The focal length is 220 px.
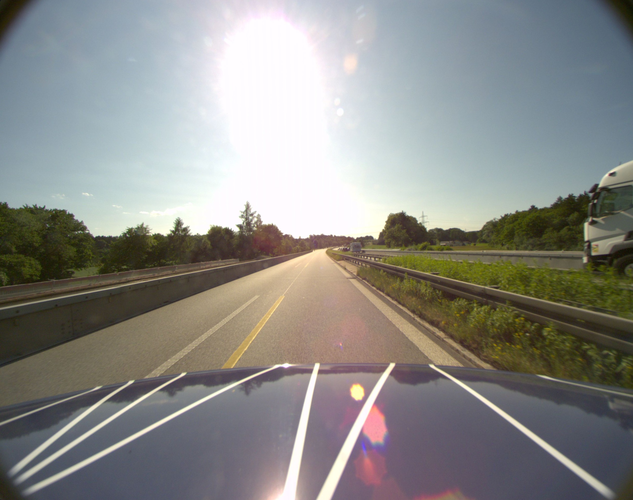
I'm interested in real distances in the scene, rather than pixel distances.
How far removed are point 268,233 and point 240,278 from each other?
3382 cm

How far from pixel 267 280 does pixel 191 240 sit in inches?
1799

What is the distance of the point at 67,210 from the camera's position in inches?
2604

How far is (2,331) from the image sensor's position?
127 inches

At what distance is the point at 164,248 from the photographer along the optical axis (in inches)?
1646

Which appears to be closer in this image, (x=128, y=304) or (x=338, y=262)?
(x=128, y=304)

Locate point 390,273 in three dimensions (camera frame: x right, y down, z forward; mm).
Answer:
(2692, 770, 8182)

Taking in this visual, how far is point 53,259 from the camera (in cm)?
5845

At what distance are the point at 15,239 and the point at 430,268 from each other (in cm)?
6883

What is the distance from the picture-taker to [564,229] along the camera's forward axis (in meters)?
72.1

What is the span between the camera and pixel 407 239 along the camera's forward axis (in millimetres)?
60898

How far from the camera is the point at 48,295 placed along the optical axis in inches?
366

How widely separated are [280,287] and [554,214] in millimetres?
112100

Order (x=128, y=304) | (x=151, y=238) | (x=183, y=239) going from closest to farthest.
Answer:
(x=128, y=304)
(x=151, y=238)
(x=183, y=239)

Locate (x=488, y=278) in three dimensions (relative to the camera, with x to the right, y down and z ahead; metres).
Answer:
(3.51, 0.53, 4.57)

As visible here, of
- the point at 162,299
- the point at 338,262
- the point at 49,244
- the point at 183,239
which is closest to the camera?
the point at 162,299

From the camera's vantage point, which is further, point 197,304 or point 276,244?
point 276,244

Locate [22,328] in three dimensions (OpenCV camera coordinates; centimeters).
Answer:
(-457, 118, 344)

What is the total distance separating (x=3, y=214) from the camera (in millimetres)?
46333

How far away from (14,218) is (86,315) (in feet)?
211

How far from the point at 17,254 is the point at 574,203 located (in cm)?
15935

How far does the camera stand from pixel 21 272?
4560cm
